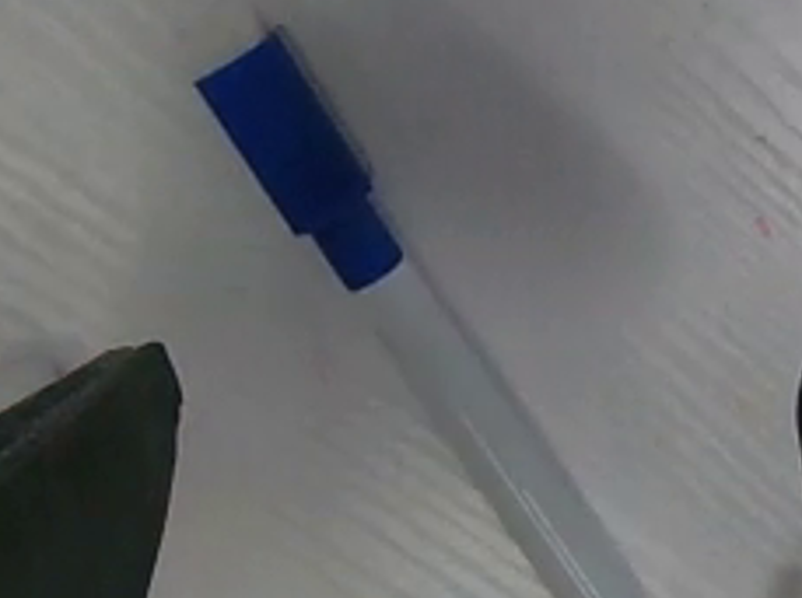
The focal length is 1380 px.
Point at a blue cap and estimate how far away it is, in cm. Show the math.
Location: (285, 159)
Edge pixels: (236, 57), (377, 278)
Apparent size = √((377 − 236)² + (278 − 57)²) = 262 px
True size ≈ 3.4 cm
Depth = focal length × true size ÷ apparent size = 1380 × 3.4 ÷ 262 = 17.9 cm
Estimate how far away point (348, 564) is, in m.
0.193
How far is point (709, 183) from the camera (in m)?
0.185
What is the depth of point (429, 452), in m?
0.190
